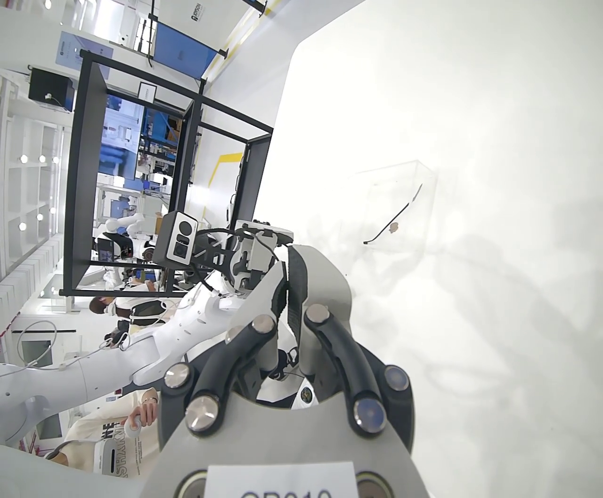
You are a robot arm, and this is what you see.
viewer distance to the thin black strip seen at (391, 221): 29 cm.
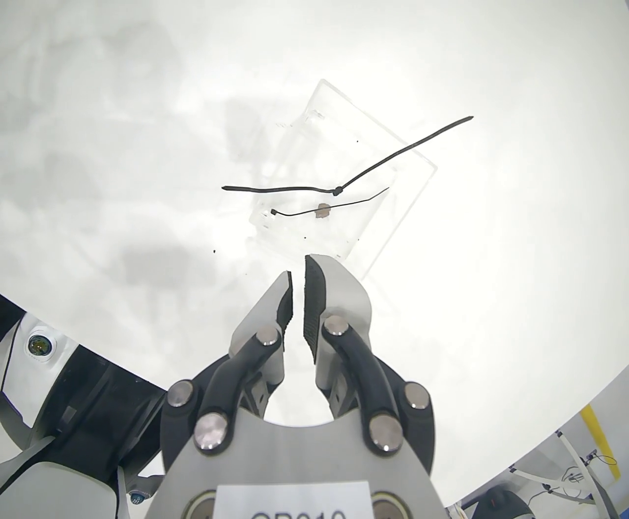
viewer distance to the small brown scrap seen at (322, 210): 20 cm.
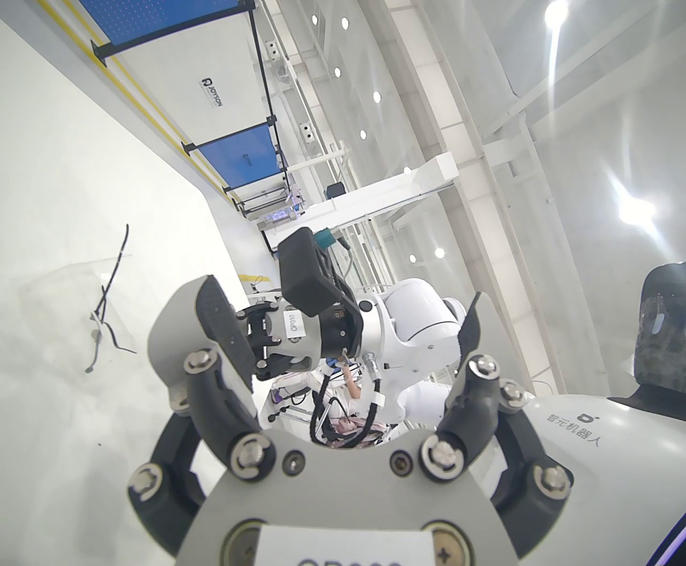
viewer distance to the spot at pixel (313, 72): 520 cm.
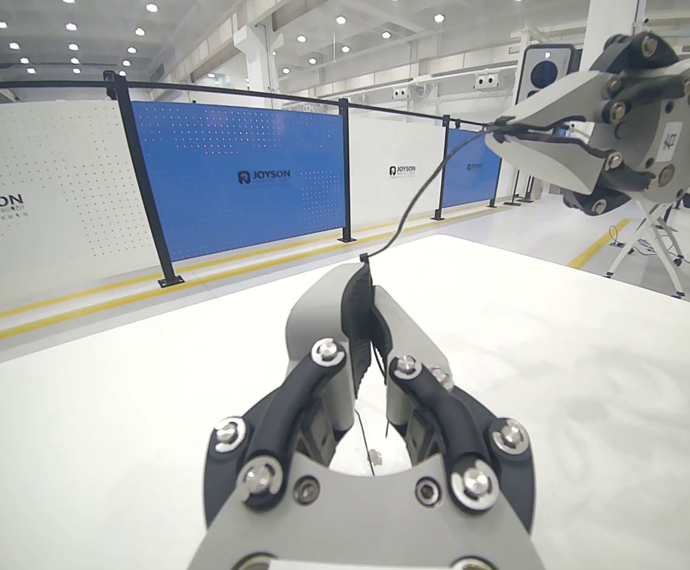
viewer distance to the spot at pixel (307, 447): 8 cm.
